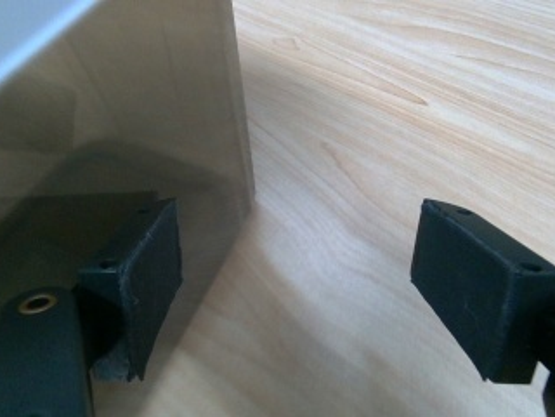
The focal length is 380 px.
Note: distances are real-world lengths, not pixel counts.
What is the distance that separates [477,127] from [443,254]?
131mm

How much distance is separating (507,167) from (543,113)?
0.143ft

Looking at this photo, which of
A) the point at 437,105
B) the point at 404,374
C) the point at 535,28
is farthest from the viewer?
the point at 535,28

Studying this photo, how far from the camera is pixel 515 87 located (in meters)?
0.210

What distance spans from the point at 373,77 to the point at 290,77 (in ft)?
0.162

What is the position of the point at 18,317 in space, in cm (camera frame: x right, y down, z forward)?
(-4.3, 1.8, 6.0)

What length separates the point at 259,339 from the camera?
0.146m

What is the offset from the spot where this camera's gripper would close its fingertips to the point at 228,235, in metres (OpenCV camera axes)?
(-0.026, 0.006, 0.060)

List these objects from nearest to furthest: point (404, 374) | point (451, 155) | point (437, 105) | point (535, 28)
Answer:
point (404, 374), point (451, 155), point (437, 105), point (535, 28)

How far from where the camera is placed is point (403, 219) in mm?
170

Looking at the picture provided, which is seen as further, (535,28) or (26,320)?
(535,28)

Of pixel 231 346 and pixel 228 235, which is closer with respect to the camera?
pixel 231 346

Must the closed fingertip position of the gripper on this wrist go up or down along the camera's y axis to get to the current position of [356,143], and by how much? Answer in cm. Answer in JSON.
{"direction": "up", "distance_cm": 4.0}

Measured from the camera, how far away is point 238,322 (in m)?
0.150

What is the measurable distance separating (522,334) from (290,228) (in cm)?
10.8

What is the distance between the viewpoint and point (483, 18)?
24.8 cm

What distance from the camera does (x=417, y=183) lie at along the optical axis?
7.09 inches

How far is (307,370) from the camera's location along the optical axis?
5.44 inches

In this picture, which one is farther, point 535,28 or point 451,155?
point 535,28

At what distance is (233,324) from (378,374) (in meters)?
0.057

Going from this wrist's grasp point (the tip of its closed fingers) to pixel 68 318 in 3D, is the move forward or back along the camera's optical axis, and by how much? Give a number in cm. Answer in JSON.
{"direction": "back", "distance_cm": 5.3}

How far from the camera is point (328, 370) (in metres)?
0.138

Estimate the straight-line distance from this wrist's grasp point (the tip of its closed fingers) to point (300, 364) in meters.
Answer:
0.058

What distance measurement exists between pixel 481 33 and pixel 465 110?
0.235 ft

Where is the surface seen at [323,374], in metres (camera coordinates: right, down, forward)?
(0.016, 0.060, 0.137)

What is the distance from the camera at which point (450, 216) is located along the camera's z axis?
0.301 ft

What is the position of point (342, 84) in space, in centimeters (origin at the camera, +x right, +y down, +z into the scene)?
(3.8, -7.3, 22.4)
